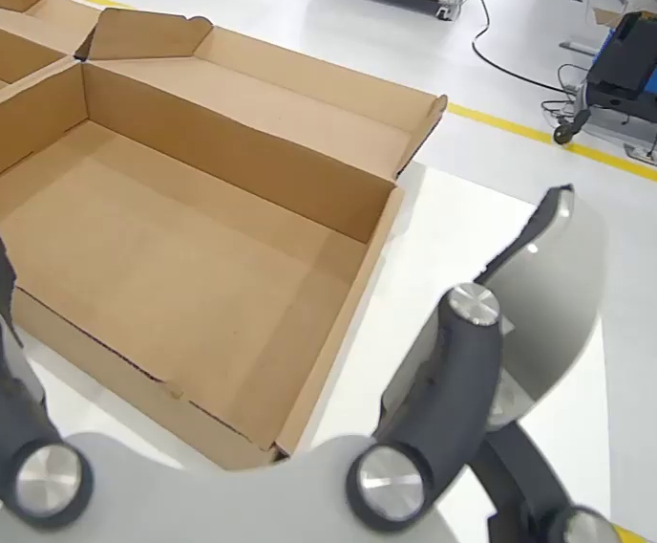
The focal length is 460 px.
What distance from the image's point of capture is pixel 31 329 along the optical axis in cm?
27.5

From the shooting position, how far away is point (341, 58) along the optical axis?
80.74 inches

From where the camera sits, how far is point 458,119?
74.80 inches

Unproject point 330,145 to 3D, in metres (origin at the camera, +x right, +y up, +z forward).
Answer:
(0.000, 0.119, 0.437)

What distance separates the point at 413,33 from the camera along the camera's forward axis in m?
2.441

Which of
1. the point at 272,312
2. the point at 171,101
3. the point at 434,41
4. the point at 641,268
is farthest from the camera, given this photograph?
the point at 434,41

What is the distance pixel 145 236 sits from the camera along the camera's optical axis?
35.4cm

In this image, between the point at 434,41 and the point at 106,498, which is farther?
the point at 434,41

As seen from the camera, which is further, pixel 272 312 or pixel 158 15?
pixel 158 15

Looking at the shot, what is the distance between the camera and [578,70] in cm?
244.3

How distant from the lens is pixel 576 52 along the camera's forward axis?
2.631 meters

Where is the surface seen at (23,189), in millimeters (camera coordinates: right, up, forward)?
(-266, 64, 350)

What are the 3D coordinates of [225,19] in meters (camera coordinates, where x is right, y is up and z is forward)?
(-0.521, 1.268, 2.091)

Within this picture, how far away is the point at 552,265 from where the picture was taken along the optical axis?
3.81 inches

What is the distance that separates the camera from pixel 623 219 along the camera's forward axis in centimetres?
164.6

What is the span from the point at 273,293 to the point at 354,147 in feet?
0.625

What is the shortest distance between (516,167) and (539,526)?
70.95 inches

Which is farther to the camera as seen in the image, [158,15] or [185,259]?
[158,15]

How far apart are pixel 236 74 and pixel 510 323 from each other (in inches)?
20.86

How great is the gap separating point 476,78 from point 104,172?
216.3cm

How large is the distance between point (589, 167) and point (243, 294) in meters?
1.851

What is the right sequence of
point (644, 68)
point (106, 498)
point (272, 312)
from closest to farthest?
point (106, 498)
point (272, 312)
point (644, 68)
